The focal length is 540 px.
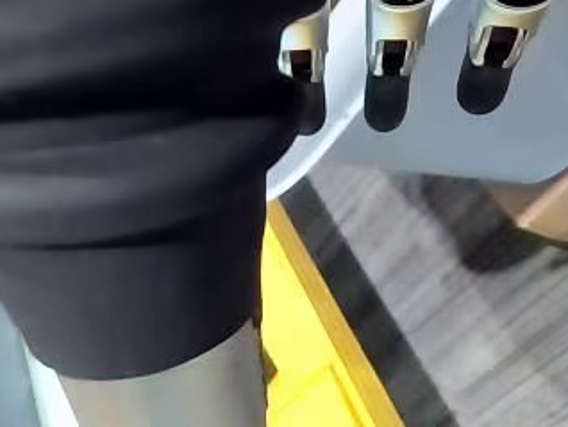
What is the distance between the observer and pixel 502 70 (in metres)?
0.15

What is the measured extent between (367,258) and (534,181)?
0.42 m

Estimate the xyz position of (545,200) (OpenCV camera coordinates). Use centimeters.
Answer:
(22.6, -1.1, 45.8)

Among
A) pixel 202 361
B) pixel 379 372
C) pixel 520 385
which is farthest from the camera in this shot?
pixel 379 372

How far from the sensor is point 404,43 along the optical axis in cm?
14.3

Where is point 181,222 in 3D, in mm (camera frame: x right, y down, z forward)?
(-11, 1, 61)

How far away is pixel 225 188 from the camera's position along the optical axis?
62 millimetres

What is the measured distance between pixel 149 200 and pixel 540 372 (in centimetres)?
67.5

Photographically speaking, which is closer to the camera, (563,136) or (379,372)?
(563,136)

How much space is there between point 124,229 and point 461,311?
70.8 centimetres

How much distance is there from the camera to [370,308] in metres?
0.82

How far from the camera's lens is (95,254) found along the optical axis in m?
0.06

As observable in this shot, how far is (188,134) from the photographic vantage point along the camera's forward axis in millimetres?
58

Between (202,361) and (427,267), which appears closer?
(202,361)

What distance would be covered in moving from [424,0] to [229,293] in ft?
0.30

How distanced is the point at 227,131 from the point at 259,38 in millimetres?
10

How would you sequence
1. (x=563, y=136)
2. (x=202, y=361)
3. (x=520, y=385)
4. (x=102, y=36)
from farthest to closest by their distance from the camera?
(x=520, y=385), (x=563, y=136), (x=202, y=361), (x=102, y=36)

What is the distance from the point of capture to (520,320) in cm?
64.7

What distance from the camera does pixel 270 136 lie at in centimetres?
6.4

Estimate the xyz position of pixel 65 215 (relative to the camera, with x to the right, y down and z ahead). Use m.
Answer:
(-0.022, 0.000, 0.057)

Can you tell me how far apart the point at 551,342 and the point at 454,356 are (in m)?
0.13

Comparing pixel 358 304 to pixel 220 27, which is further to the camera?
pixel 358 304

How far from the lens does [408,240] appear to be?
78.5 centimetres
